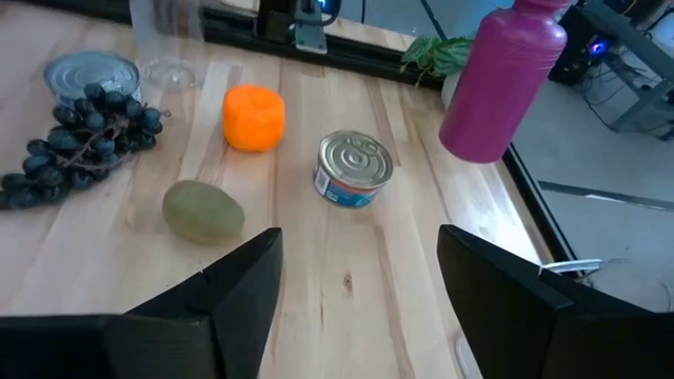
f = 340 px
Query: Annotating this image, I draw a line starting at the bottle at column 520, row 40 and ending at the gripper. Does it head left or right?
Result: left
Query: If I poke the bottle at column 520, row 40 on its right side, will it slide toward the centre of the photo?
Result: yes
